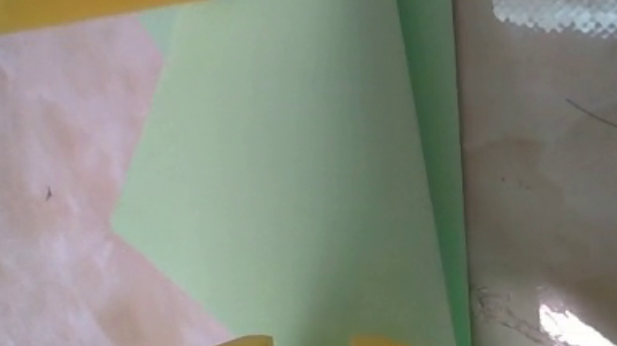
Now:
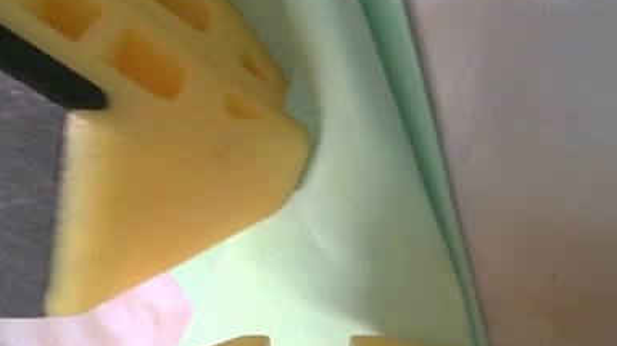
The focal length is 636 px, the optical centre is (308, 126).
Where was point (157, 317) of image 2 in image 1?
[138, 72]
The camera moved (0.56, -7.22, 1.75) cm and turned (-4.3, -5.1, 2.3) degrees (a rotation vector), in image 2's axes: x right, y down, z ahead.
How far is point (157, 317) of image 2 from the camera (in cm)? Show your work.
Same point in image 1: (138, 72)
Lens distortion: small
Without the rotation = (138, 72) rotated by (4.3, 5.1, -2.3) degrees = (193, 31)
Shift in y = 31 - 317 = -286 px
Pixels from centre = 31 - 126 = -95 px
Depth = (focal length * move down - pixels from centre * move ahead) / shift = (636 * (-7.22) - (-95) * 1.75) / (-286) = (-4591.92 - (-166.25)) / (-286) = -4425.67 / (-286) = 15.5 cm
